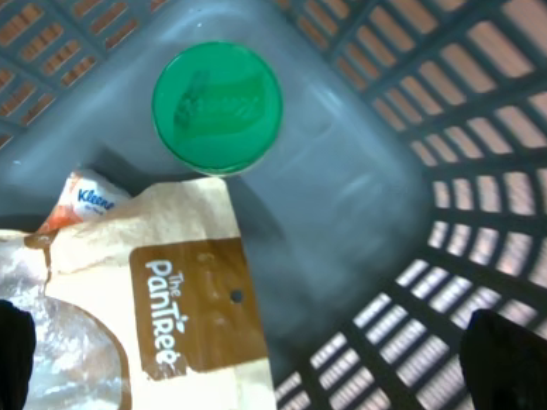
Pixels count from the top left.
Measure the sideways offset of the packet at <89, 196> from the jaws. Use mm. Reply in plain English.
Around 94mm left.
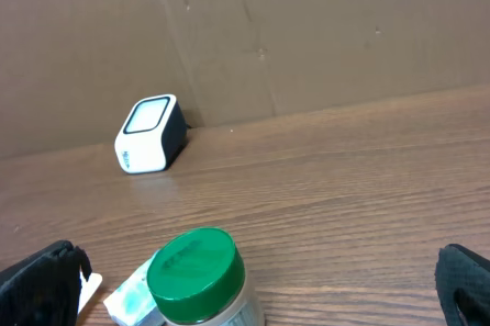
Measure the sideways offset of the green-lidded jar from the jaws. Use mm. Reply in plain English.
Around 43mm left.
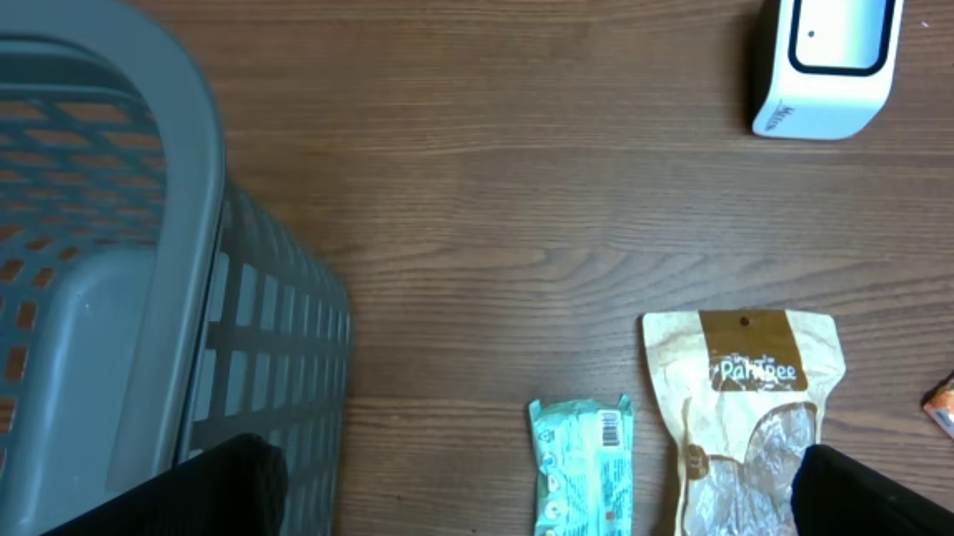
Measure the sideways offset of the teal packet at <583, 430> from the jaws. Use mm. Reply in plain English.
Around 35mm right.
